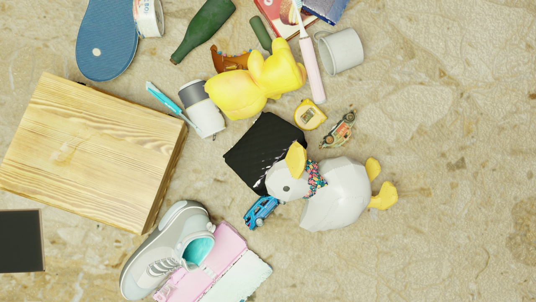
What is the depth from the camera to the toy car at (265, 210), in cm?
82.8
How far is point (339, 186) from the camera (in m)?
0.700
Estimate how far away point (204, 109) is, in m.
0.772
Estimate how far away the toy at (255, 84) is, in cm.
76.9
